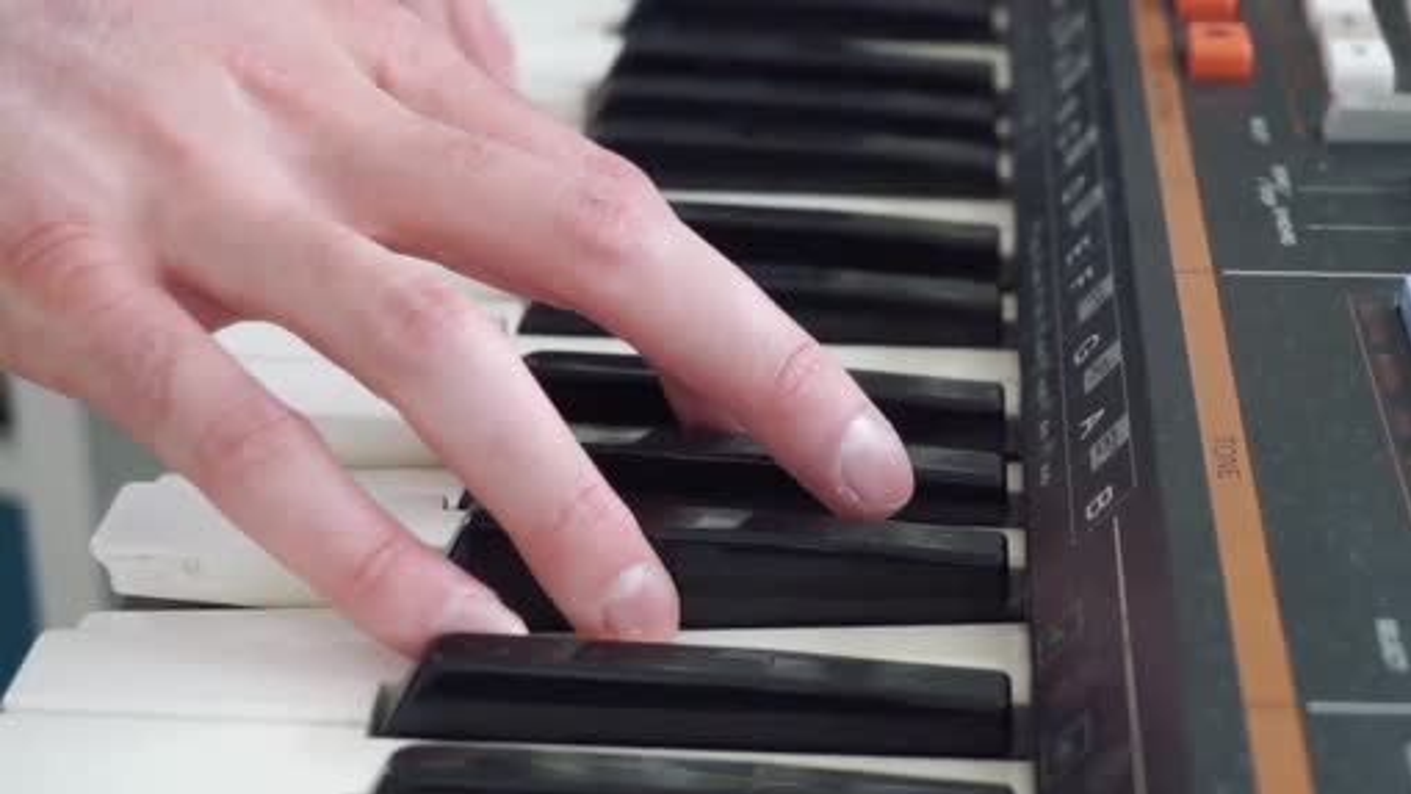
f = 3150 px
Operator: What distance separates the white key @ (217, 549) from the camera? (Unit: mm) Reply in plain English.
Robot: The camera is separated from the white key @ (217, 549) by 443 millimetres.
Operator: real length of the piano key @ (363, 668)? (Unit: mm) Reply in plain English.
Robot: Judging from the image, the piano key @ (363, 668) is about 138 millimetres long.
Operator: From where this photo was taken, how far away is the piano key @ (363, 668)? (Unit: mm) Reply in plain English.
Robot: Measured from the camera, the piano key @ (363, 668) is 425 millimetres away.
